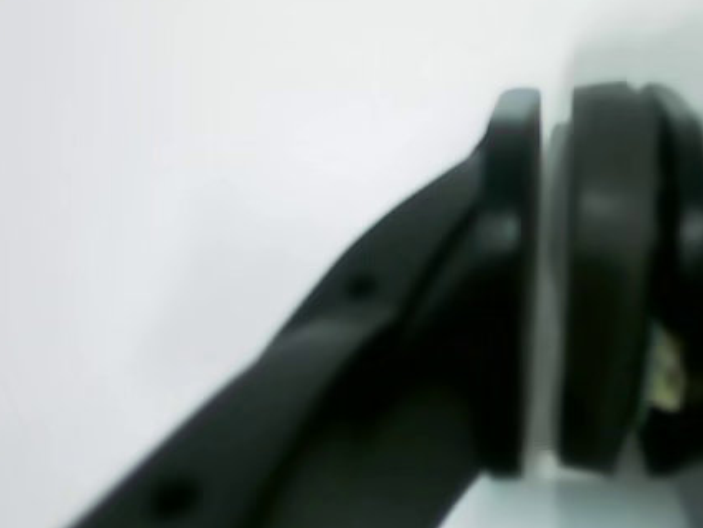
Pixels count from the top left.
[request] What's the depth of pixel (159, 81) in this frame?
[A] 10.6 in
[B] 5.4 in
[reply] B
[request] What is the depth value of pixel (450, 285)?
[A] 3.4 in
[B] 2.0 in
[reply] A
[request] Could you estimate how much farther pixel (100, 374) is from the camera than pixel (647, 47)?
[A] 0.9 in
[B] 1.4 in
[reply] B
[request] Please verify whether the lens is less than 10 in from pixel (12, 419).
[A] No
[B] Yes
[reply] B
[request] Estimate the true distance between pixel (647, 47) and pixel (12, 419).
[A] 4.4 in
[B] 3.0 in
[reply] A
